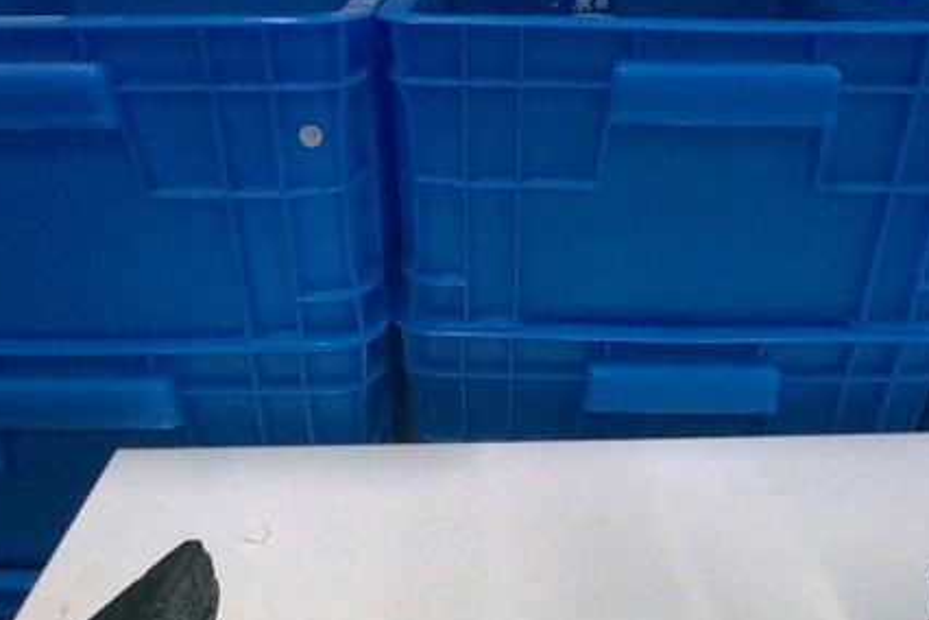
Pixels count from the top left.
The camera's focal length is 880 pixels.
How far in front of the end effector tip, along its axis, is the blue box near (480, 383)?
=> 34.9 cm
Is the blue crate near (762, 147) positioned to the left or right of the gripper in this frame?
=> Right
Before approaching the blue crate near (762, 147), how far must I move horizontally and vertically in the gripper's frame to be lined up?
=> Right: 11.9 cm / down: 5.1 cm
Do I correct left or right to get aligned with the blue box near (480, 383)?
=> Left
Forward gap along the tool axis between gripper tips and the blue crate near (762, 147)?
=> 35.0 cm
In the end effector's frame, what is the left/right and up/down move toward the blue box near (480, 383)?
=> Left: 2.1 cm / down: 18.4 cm
